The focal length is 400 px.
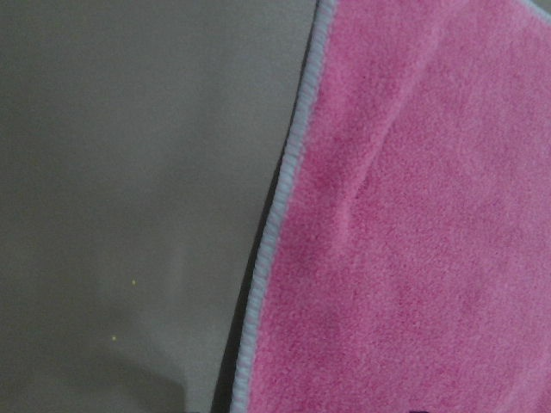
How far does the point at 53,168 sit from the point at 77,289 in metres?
0.040

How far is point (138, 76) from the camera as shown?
0.133m

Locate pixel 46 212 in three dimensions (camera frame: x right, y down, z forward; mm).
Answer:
(-72, 2, 125)

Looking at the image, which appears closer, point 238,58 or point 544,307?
point 238,58

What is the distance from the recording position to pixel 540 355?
0.780 feet

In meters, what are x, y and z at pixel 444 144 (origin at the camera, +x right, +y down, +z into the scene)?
(0.081, -0.030, 0.191)

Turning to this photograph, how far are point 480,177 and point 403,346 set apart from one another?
9.3 centimetres

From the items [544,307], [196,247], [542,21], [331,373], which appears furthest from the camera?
[544,307]

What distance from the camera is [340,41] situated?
163 mm

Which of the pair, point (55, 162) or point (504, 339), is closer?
point (55, 162)

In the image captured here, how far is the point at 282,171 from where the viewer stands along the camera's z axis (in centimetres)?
15.7

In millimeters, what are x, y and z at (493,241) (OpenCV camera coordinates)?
(115, 18, 211)

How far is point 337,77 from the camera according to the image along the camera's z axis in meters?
0.164

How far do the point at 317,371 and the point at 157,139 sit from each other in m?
0.114

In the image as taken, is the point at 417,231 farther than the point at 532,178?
No

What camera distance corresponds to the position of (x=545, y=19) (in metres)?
0.216

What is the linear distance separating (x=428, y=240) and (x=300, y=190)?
0.073 m

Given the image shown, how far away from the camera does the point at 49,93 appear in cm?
12.3

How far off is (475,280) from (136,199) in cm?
17.2

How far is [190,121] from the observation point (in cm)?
14.2

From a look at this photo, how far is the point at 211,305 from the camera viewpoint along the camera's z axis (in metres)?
0.151

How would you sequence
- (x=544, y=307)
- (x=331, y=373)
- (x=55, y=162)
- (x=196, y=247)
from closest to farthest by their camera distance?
(x=55, y=162) → (x=196, y=247) → (x=331, y=373) → (x=544, y=307)

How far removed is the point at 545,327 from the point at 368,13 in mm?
209
